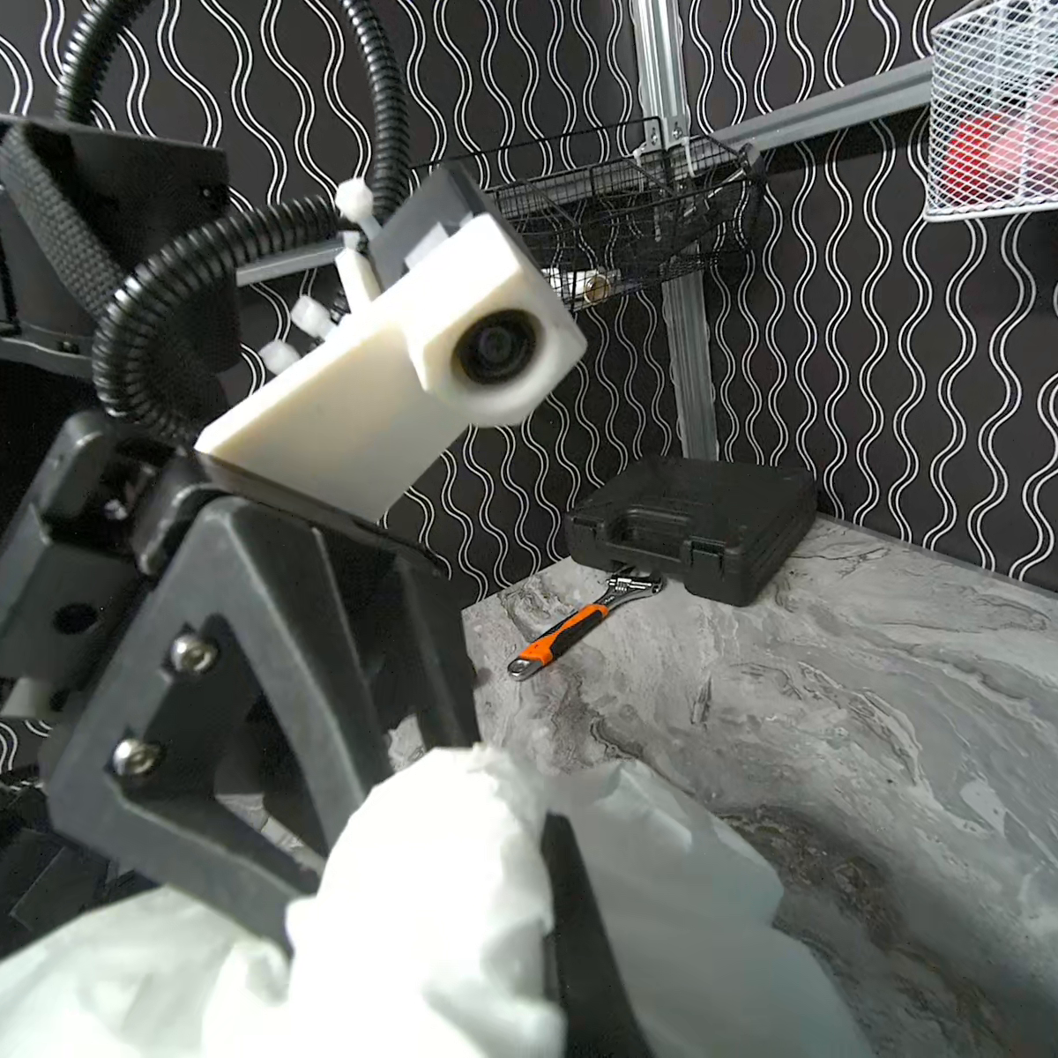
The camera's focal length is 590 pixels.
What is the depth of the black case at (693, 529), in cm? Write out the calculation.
Physical span: about 25.7 cm
Endpoints: (570, 518), (799, 540)
Span in pixels = sqrt((799 - 570)^2 + (540 - 518)^2) = 230 px
Depth = focal length * physical span / span in pixels = 590 * 25.7 / 230 = 65.9 cm
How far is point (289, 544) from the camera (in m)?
0.108
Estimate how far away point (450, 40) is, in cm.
61.0
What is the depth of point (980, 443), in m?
0.552
